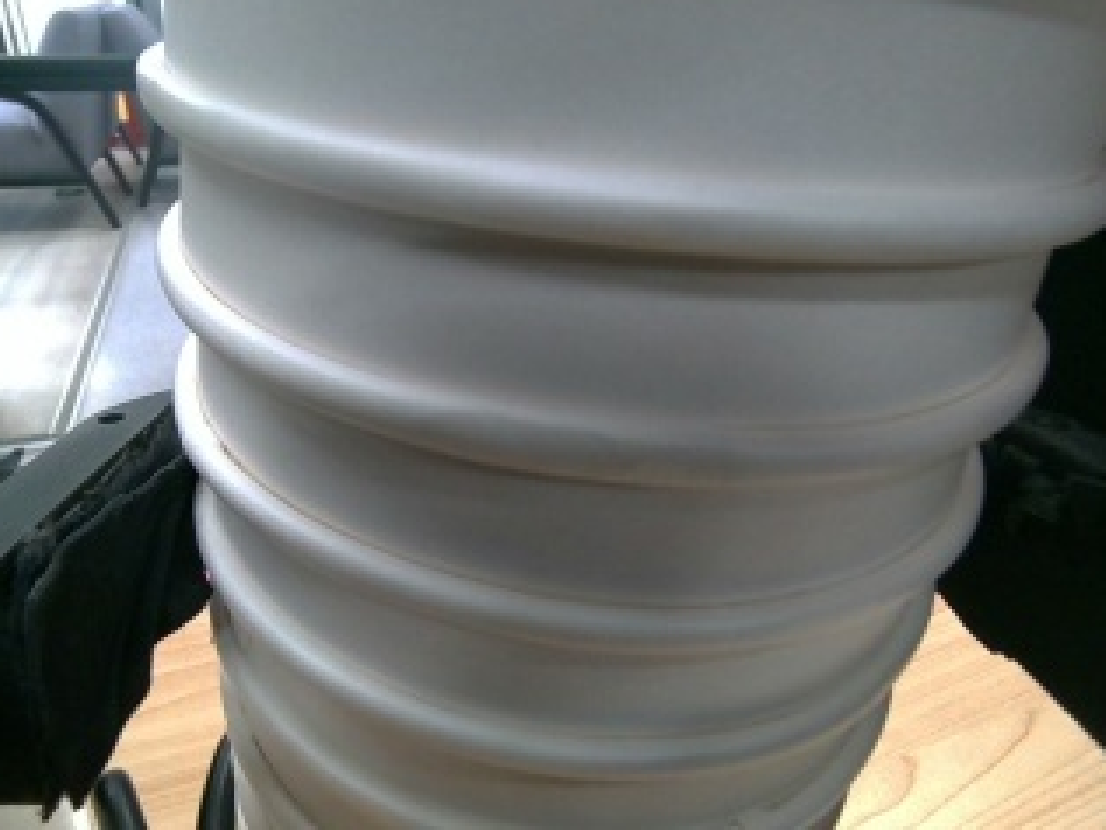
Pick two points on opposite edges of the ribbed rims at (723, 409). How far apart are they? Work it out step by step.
Real size ≈ 6.8 cm
Opposite edges: (180, 409), (1023, 409)
Size in pixels = 1023 − 180 = 843 px
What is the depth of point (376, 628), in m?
0.058
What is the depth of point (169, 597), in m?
0.081
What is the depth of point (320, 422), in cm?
5.4
